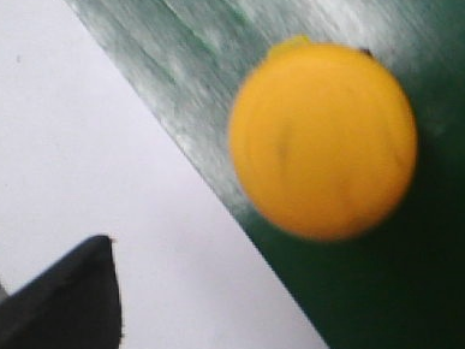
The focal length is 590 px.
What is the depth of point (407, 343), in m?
0.192
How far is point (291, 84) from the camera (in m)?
0.103
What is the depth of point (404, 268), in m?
0.191
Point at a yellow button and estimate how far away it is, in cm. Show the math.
Location: (323, 137)
Edges: (304, 236), (342, 46)
Apparent span = √((342 - 304)² + (236 - 46)²) = 194 px
True span ≈ 3.5 cm
Distance from the camera = focal length · true span / apparent span = 590 · 3.5 / 194 = 10.6 cm
